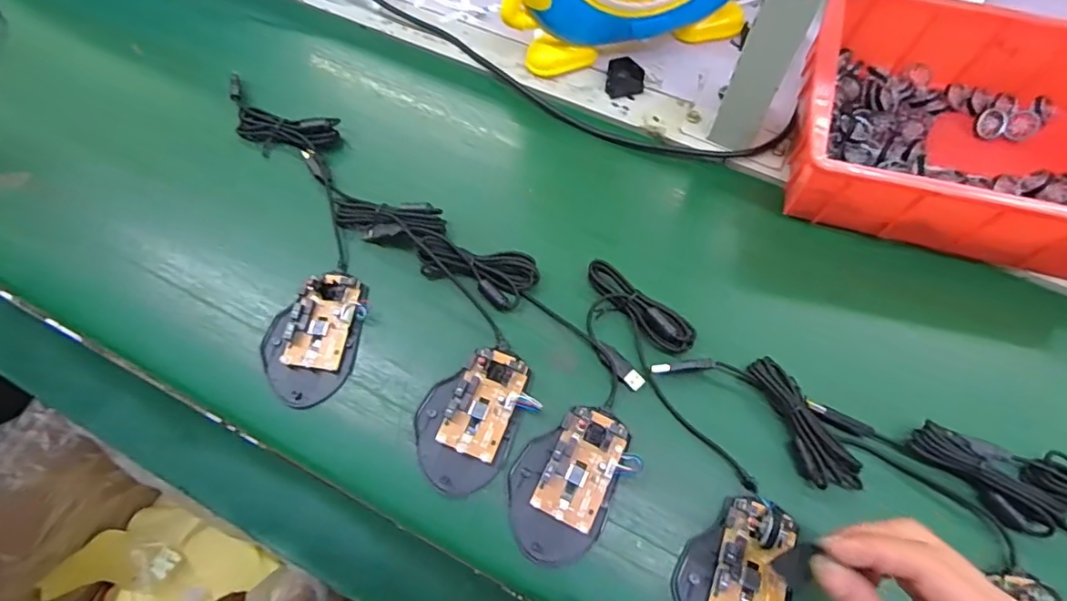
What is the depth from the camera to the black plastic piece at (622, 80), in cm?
53.3
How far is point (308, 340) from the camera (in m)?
0.416
